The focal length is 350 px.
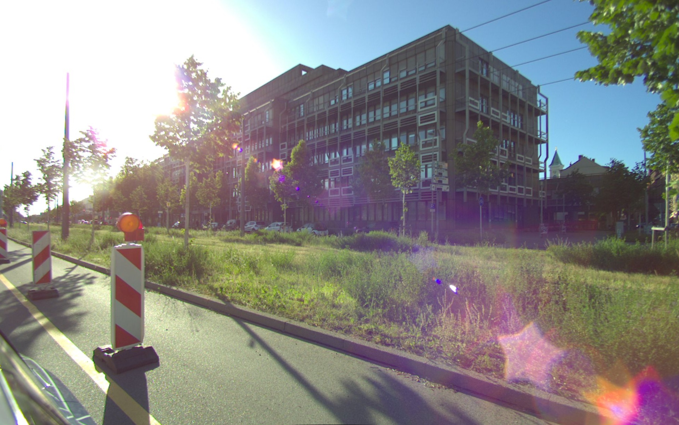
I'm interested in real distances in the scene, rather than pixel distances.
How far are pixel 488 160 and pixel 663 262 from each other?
1748 cm

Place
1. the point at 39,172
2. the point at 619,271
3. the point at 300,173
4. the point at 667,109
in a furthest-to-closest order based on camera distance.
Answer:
the point at 300,173
the point at 39,172
the point at 667,109
the point at 619,271

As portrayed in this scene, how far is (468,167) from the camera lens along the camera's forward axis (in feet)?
89.7

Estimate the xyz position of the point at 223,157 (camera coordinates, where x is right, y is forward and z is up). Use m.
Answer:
(-3.10, 9.85, 1.46)

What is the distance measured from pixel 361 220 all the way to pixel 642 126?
34.6 m

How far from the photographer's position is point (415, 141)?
3937cm

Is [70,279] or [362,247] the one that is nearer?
[70,279]

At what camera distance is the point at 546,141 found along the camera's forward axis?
50.0 m

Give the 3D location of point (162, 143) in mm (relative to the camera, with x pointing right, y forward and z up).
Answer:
(-4526, 9281, 1737)

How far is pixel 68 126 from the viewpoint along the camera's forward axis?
20.7m

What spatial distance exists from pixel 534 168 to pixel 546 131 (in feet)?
23.0

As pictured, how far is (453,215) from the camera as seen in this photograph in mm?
35911

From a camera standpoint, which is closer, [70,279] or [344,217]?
[70,279]

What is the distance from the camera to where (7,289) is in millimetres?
7631

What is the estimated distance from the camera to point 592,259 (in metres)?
11.1

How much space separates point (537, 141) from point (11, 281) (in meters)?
55.1

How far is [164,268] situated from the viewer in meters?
8.50

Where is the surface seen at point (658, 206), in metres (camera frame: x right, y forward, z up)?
(24.10, 26.21, 0.35)

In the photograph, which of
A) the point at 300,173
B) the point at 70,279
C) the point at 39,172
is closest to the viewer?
the point at 70,279

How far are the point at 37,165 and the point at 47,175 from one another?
1.01 metres

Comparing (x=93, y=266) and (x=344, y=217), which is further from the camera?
(x=344, y=217)

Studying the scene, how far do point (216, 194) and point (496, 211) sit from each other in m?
31.8

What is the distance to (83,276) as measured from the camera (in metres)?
9.23
